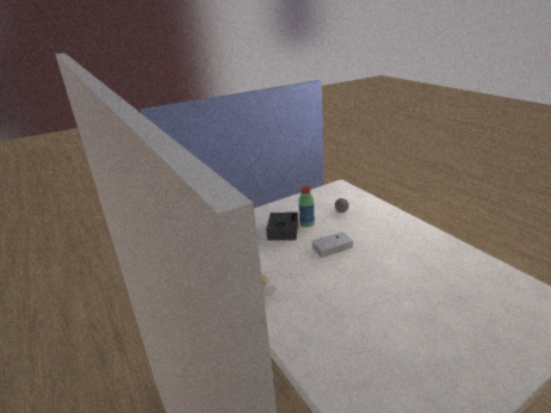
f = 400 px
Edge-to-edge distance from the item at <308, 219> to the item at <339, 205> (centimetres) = 8.7 centimetres
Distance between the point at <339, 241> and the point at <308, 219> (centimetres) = 15.8 centimetres
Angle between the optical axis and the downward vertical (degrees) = 62 degrees
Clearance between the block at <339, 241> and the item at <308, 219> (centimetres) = 11.1 centimetres
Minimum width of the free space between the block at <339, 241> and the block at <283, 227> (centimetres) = 6.4 centimetres
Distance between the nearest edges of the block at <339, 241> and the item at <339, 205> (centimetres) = 14.1 centimetres
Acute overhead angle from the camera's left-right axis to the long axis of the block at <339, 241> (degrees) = 22 degrees
